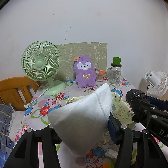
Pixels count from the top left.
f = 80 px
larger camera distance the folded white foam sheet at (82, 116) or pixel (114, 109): pixel (114, 109)
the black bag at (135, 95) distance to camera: 12.1 cm
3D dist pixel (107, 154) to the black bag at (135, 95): 18.1 cm
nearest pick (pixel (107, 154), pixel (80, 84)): pixel (107, 154)
